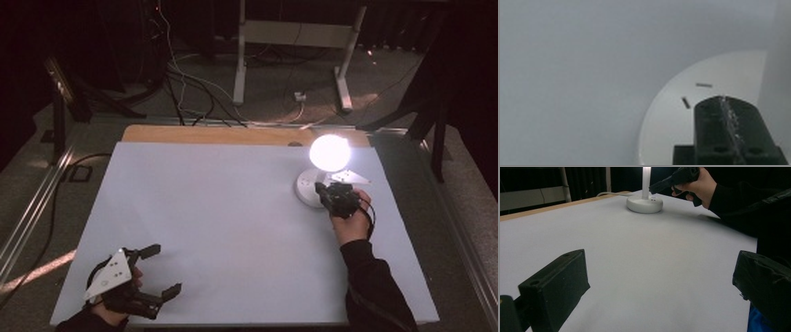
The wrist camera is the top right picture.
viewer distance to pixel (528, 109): 8 inches
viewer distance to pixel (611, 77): 8 inches
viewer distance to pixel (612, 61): 9 inches
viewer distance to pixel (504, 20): 10 inches
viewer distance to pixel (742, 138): 3 inches
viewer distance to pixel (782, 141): 5 inches
